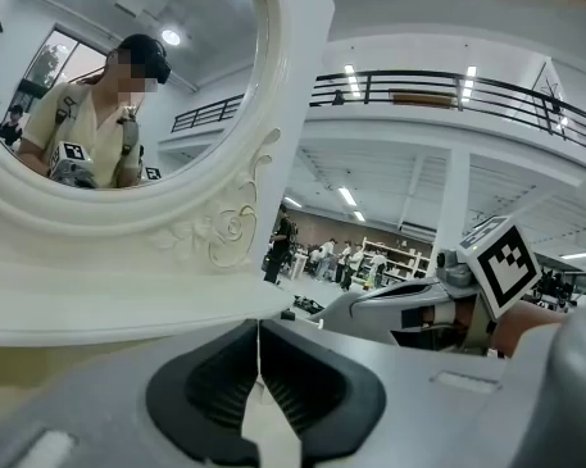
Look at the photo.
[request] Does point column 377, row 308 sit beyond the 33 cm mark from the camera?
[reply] No
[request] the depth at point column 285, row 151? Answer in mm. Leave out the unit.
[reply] 504
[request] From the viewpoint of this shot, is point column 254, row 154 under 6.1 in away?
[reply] No
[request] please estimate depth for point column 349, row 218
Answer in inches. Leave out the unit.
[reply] 207.9
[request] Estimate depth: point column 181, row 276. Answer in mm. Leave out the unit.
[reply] 275
